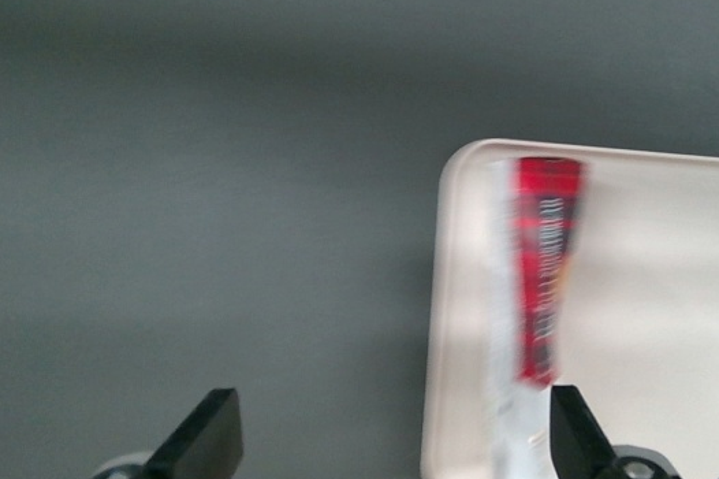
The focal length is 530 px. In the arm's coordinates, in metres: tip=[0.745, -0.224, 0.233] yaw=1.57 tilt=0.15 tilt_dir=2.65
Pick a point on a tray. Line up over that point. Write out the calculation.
Tray: at (714, 325)
Where the gripper would land: (390, 285)
Gap right in the image ≈ 0.242 m
Gap up in the image ≈ -0.036 m
Image right, in the arm's axes = (cos(yaw), sin(yaw)) = (cos(1.57), sin(1.57)) = (0.001, 1.000)
Image up, in the arm's axes = (-sin(yaw), cos(yaw)) = (-1.000, 0.001)
Move = gap right * image right + gap up * image up = 0.242 * (0.001, 1.000) + (-0.036) * (-1.000, 0.001) = (0.036, 0.242) m
New position = tip + move = (0.745, -0.224) + (0.036, 0.242) = (0.781, 0.018) m
Length of the move = sqrt(0.036^2 + 0.242^2) = 0.245 m
Already lined up (within 0.02 m)? 0.245 >= 0.02, so no
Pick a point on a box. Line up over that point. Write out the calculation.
Box: at (543, 283)
Where the gripper would land: (390, 285)
Gap right in the image ≈ 0.091 m
Gap up in the image ≈ 0.010 m
Image right, in the arm's axes = (cos(yaw), sin(yaw)) = (cos(1.57), sin(1.57)) = (0.001, 1.000)
Image up, in the arm's axes = (-sin(yaw), cos(yaw)) = (-1.000, 0.001)
Move = gap right * image right + gap up * image up = 0.091 * (0.001, 1.000) + 0.010 * (-1.000, 0.001) = (-0.010, 0.091) m
New position = tip + move = (0.745, -0.224) + (-0.010, 0.091) = (0.735, -0.133) m
Length of the move = sqrt((-0.010)^2 + 0.091^2) = 0.092 m
Already lined up (within 0.02 m)? 0.092 >= 0.02, so no
